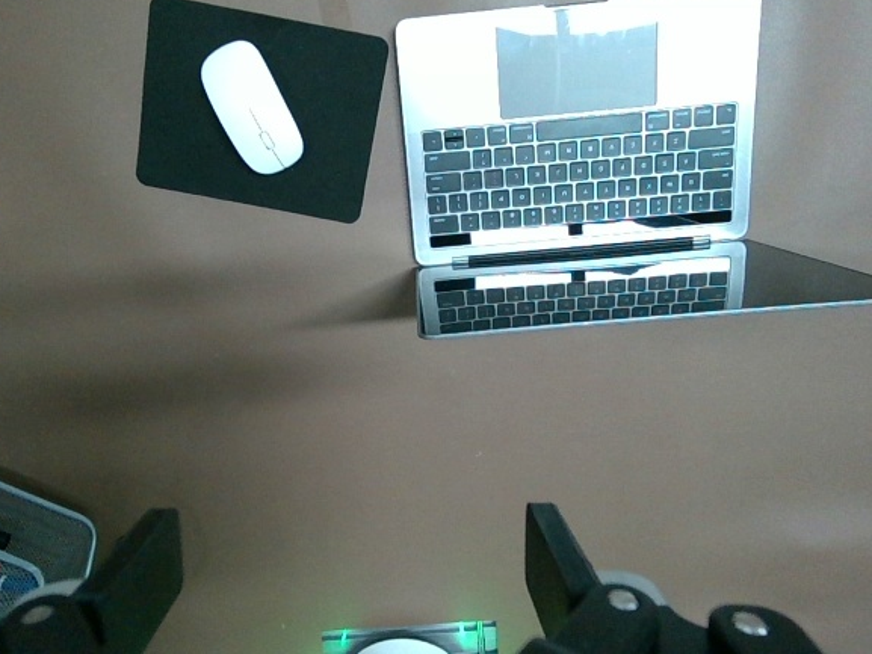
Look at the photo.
The TCP must translate sideways to align with the laptop at <578, 133>, by 17.0 centimetres to the right.
Looking down the gripper's axis, the fingertips are behind the laptop at <578, 133> by 36.0 centimetres.
